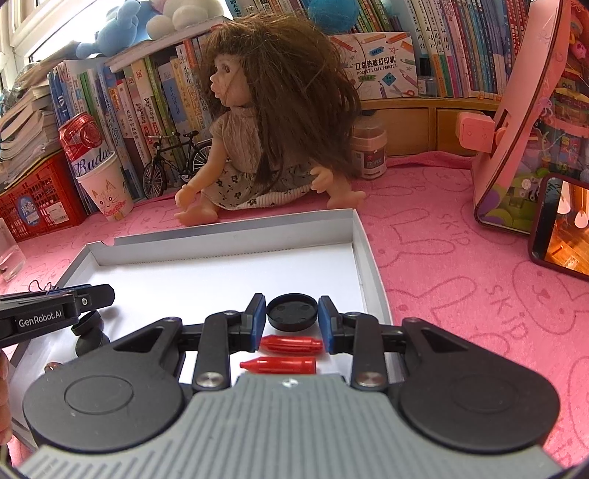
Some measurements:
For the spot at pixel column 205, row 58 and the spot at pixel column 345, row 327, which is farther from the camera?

the spot at pixel column 205, row 58

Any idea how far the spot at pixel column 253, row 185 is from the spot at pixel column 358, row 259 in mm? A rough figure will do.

~164 millimeters

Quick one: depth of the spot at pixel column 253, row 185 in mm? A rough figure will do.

~317 millimeters

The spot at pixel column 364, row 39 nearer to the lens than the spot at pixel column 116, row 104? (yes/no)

yes

